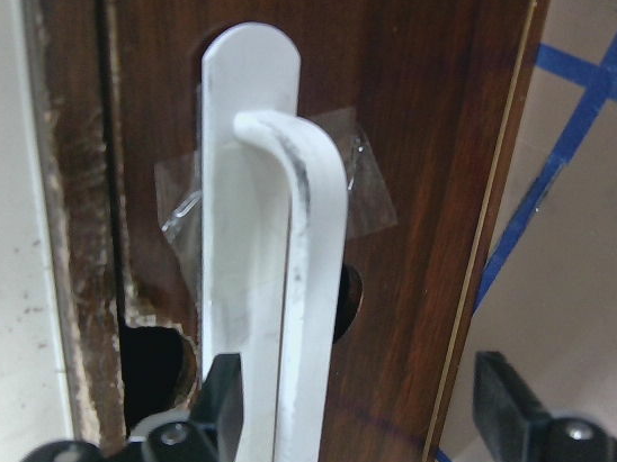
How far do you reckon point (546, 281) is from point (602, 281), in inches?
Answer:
It comes to 1.0 inches.
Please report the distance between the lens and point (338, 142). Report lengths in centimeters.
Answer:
Around 16.7 centimeters.
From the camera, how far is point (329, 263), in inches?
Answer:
Its depth is about 5.1 inches.
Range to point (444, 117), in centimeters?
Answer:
The depth is 20.6 centimeters.
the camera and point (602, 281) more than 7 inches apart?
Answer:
yes
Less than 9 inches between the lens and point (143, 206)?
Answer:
yes
